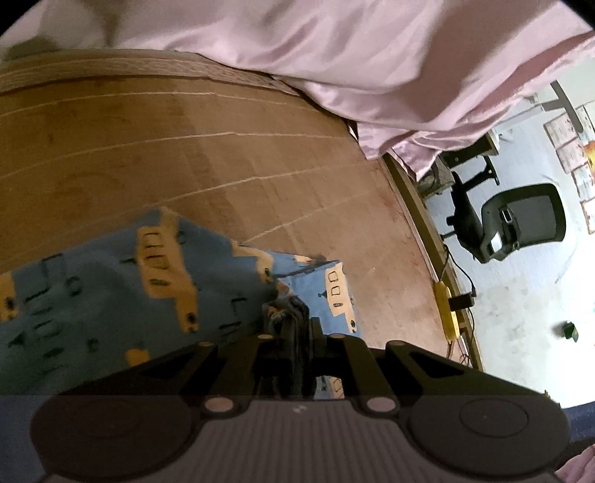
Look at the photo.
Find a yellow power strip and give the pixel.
<446, 308>

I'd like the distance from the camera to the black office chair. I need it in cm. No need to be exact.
112 centimetres

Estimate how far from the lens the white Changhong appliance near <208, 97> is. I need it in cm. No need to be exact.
I can't spot any white Changhong appliance.

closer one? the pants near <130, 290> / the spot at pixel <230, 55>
The pants near <130, 290>

